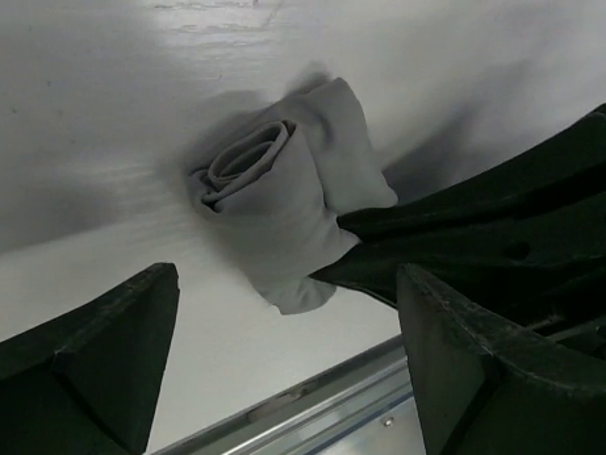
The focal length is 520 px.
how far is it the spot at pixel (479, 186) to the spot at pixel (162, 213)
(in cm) 11.9 cm.
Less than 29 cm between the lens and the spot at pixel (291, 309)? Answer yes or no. Yes.
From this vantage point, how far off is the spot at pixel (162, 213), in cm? 17.0 cm.
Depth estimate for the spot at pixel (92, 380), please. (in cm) 9.0 cm.
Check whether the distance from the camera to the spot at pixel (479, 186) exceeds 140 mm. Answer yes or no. Yes.
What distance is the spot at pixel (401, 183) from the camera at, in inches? 9.5 in.
